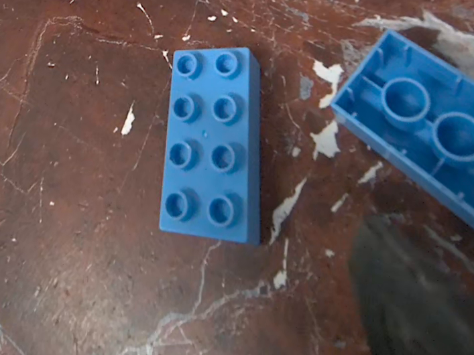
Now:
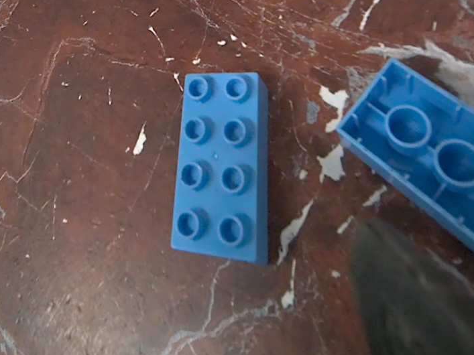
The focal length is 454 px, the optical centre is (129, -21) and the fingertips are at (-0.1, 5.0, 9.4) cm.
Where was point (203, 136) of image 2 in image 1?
[192, 115]
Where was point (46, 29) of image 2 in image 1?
[32, 9]
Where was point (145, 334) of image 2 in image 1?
[134, 317]
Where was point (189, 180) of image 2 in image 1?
[178, 160]
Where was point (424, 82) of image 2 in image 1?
[423, 54]
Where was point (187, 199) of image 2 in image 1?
[176, 179]
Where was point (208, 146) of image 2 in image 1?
[197, 124]
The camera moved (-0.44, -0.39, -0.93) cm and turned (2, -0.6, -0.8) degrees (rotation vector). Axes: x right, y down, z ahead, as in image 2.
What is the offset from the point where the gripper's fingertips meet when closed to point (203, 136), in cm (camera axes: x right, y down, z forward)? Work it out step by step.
Match in image 1: (192, 115)
Lens distortion: small
With the camera's turn undone = (192, 115) rotated by (-2, 0.6, 0.8) degrees = (196, 134)
Parallax in x = 196 − 203 = -7 px, too small to triangulate
Depth by eye ≈ 17.9 cm
Right of the camera ≈ 2.9 cm
Down from the camera ≈ 5.8 cm
From the fingertips = (right, down, depth) − fingertips = (2.9, 5.8, 17.9) − (-0.1, 5.0, 9.4) = (3.0, 0.8, 8.5) cm
Between the fingers? no
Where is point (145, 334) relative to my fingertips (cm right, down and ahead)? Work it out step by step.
Match in image 1: (134, 317)
Lens distortion: small
With the camera's turn undone = (134, 317) rotated by (-2, 0.6, 0.8) degrees = (134, 342)
Parallax in x = 134 − 145 = -11 px
Pixels from centre = 134 − 129 = 5 px
Depth = (focal length × move right − pixels from centre × move ahead) / parallax = (454 × (-0.44) − 5 × (-0.93)) / (-11) = (-199.76 − (-4.65)) / (-11) = -195.11 / (-11) = 17.7 cm
Right of the camera ≈ 0.6 cm
Down from the camera ≈ 13.0 cm
From the fingertips = (right, down, depth) − fingertips = (0.6, 13.0, 17.7) − (-0.1, 5.0, 9.4) = (0.7, 8.0, 8.3) cm
Between the fingers? no
